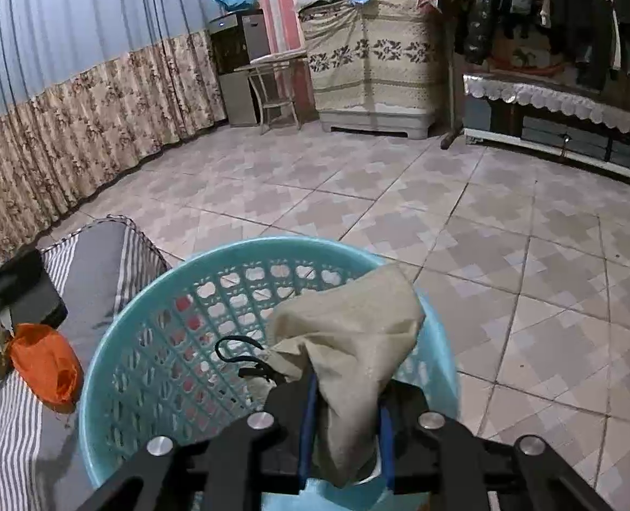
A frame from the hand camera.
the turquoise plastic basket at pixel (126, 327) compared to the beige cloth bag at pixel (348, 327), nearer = beige cloth bag
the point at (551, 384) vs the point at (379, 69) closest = point at (551, 384)
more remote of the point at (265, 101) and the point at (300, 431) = point at (265, 101)
